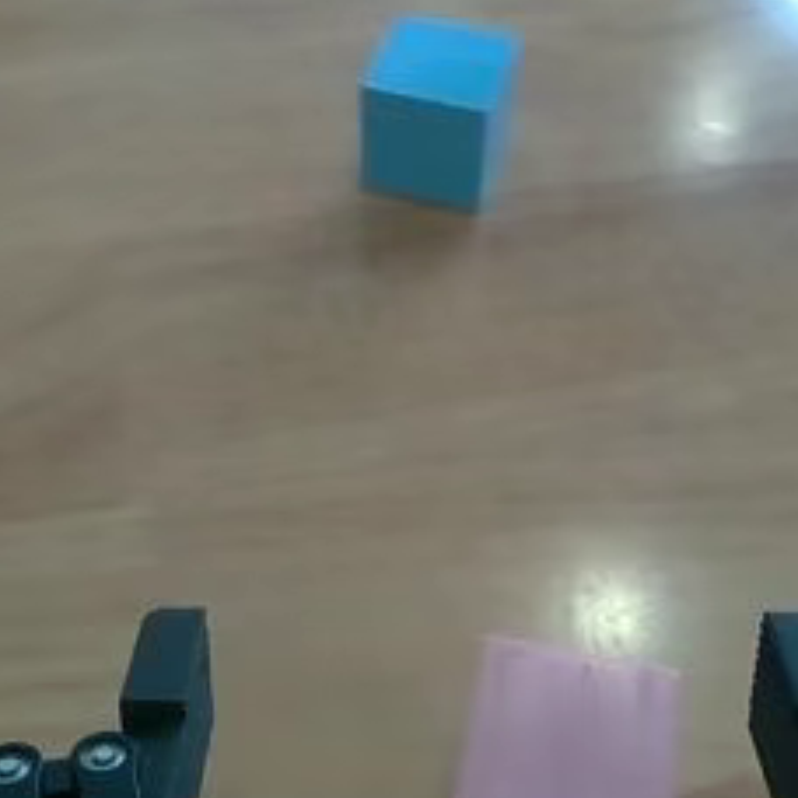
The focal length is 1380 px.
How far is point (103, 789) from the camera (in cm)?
14.3
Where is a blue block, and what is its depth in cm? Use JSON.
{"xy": [439, 78], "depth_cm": 31.2}
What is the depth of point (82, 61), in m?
0.37
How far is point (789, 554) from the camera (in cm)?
25.7
